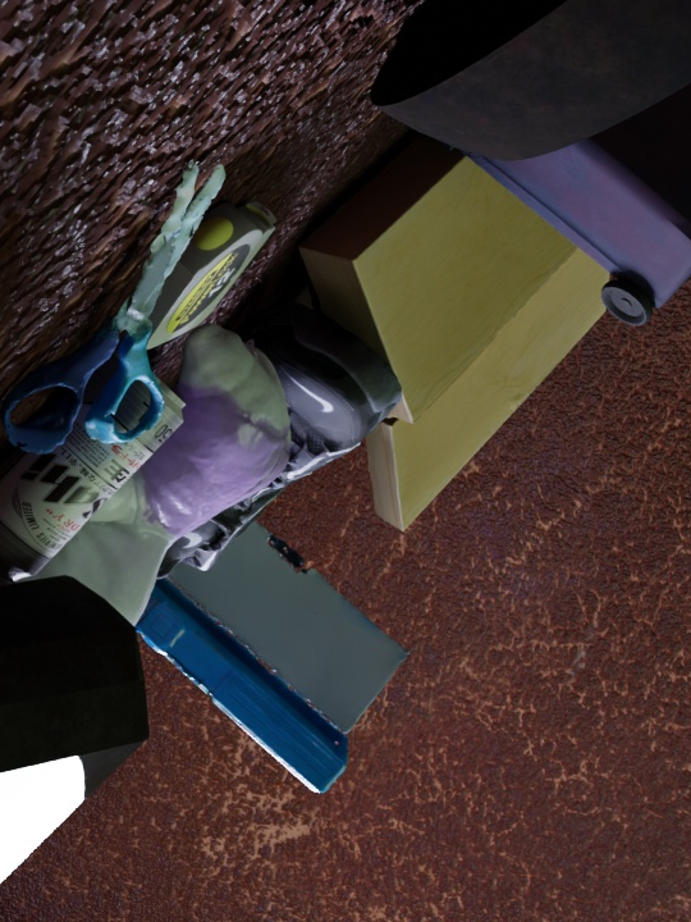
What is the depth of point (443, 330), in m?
0.719
